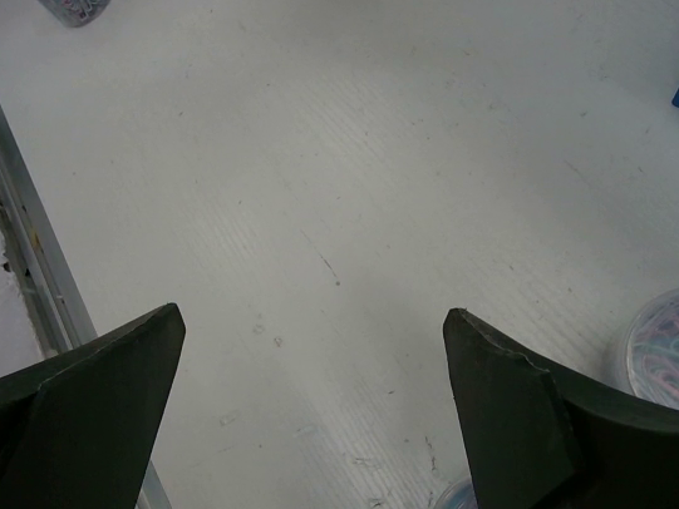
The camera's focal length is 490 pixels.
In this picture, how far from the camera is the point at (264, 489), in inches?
10.2 inches.

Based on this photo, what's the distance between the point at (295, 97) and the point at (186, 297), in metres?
0.150 metres.

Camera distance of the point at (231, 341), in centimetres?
29.2 centimetres.

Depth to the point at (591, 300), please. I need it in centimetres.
23.3 centimetres.

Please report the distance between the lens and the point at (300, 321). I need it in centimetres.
28.1 centimetres.

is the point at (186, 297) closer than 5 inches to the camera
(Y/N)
N.

